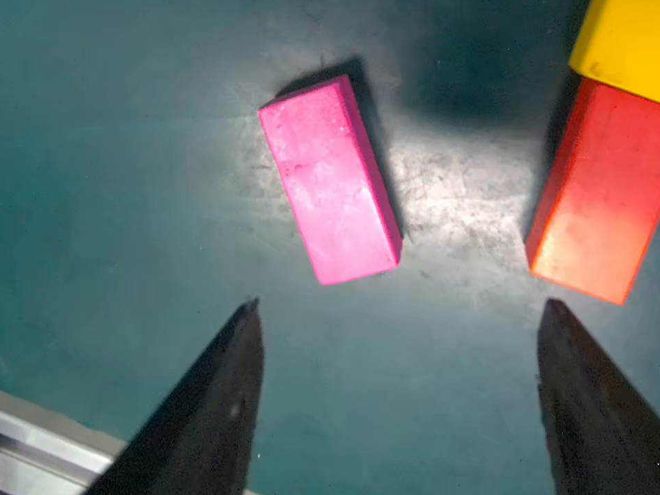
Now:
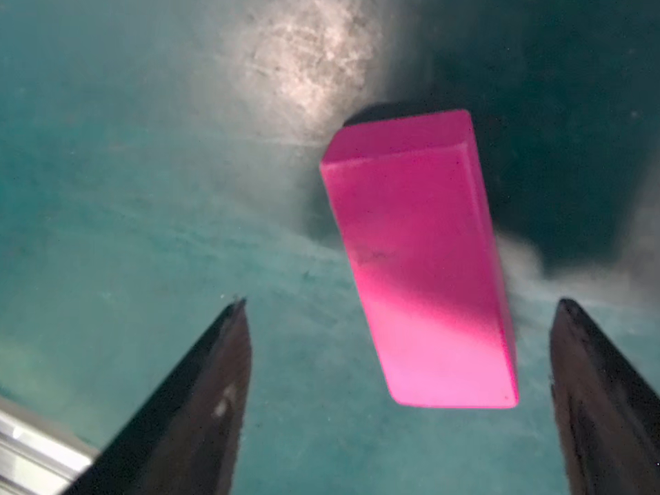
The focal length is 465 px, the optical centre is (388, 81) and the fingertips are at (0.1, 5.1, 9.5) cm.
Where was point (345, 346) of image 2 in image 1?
[288, 260]
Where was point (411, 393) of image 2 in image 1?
[331, 271]
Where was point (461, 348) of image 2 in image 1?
[359, 228]
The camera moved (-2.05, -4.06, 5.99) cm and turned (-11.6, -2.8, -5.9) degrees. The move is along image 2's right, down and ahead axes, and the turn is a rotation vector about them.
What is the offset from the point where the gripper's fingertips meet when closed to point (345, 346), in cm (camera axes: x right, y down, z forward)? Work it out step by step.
Match in image 1: (288, 260)
Lens distortion: small
Without the rotation = (288, 260) rotated by (11.6, 2.8, 5.9) degrees = (304, 148)
Parallax in y = 148 - 346 = -198 px
Pixels from centre = 148 - 81 = 67 px
Depth = (focal length * move down - pixels from centre * move ahead) / parallax = (465 * (-4.06) - 67 * 5.99) / (-198) = (-1887.9 - 401.33) / (-198) = -2289.23 / (-198) = 11.6 cm
Right of the camera ≈ -1.1 cm
Down from the camera ≈ 6.2 cm
From the fingertips = (right, down, depth) - fingertips = (-1.1, 6.2, 11.6) - (0.1, 5.1, 9.5) = (-1.2, 1.1, 2.1) cm
Between the fingers? no
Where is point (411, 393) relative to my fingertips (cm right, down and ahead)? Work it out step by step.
Match in image 1: (331, 271)
Lens distortion: small
Without the rotation = (331, 271) rotated by (11.6, 2.8, 5.9) degrees = (343, 163)
Parallax in y = 163 - 393 = -230 px
Pixels from centre = 163 - 81 = 82 px
Depth = (focal length * move down - pixels from centre * move ahead) / parallax = (465 * (-4.06) - 82 * 5.99) / (-230) = (-1887.9 - 491.18) / (-230) = -2379.08 / (-230) = 10.3 cm
Right of the camera ≈ 0.5 cm
Down from the camera ≈ 6.5 cm
From the fingertips = (right, down, depth) - fingertips = (0.5, 6.5, 10.3) - (0.1, 5.1, 9.5) = (0.4, 1.4, 0.8) cm
Between the fingers? maybe
